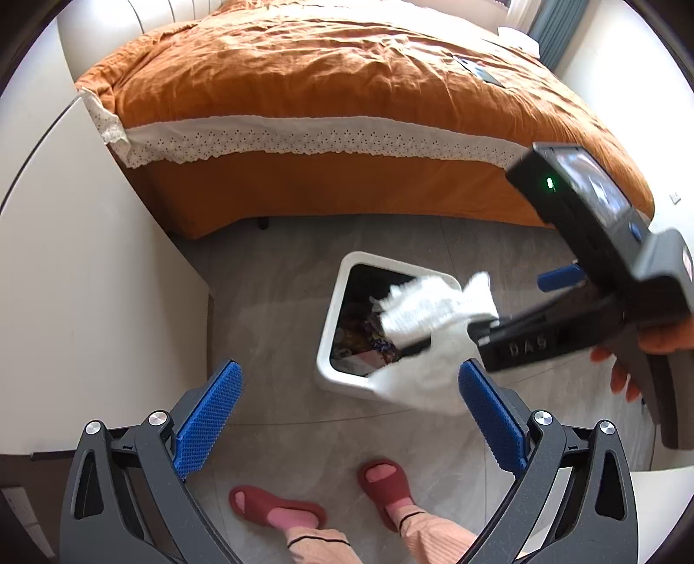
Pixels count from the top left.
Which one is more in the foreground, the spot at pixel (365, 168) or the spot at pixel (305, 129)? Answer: The spot at pixel (305, 129).
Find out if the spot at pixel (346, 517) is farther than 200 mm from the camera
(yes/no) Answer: Yes.
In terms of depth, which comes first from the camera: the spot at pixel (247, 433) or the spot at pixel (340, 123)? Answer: The spot at pixel (340, 123).
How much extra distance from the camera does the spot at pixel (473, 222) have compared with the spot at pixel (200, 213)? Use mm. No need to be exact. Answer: 350 mm.
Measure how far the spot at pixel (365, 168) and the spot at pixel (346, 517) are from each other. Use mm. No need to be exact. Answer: 814 mm.
